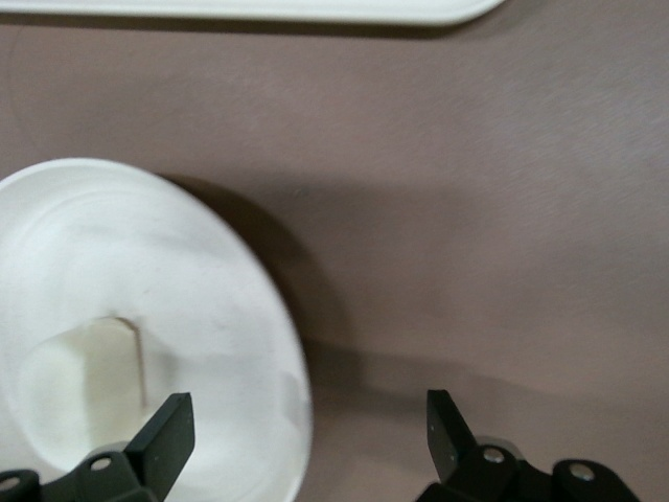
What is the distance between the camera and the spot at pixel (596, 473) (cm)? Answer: 9.3 centimeters from the camera.
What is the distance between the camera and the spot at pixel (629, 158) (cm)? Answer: Approximately 13.7 centimeters.
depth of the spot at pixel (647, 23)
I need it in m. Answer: 0.130 meters.
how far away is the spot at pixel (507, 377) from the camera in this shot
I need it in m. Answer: It's roughly 0.161 meters from the lens.
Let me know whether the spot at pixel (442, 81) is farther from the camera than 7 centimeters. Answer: yes
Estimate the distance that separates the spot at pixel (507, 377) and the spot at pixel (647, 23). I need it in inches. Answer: Close to 5.2 inches.
